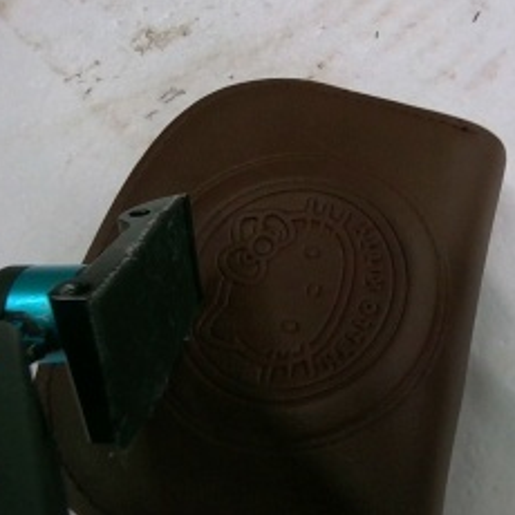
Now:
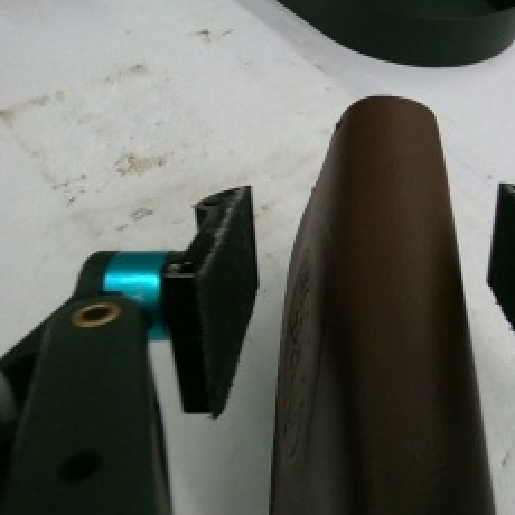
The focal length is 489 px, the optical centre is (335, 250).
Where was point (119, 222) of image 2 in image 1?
[147, 109]
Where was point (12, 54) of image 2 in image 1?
out of view
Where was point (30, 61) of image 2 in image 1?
out of view
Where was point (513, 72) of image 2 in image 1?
out of view
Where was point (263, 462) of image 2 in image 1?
hidden
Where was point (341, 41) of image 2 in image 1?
out of view
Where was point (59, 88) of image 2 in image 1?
out of view
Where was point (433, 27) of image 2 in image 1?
out of view
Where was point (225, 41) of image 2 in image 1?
out of view
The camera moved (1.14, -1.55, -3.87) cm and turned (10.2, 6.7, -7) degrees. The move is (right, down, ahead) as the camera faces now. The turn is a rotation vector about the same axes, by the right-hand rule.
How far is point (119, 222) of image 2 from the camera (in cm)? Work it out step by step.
Match in image 1: (147, 109)
Lens distortion: small
With the camera's turn undone = (147, 109) rotated by (-10.2, -6.7, 7) degrees = (101, 169)
Parallax in y = 169 - 222 = -53 px
Pixels from centre = 169 - 250 = -81 px
Depth = (focal length · move down - pixels from centre · move ahead) / parallax = (489 · (-1.55) - (-81) · (-3.87)) / (-53) = (-757.95 - 313.47) / (-53) = -1071.42 / (-53) = 20.2 cm
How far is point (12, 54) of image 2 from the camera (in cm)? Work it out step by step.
Match in image 1: out of view, so can't triangulate
Estimated depth ≈ 26.0 cm
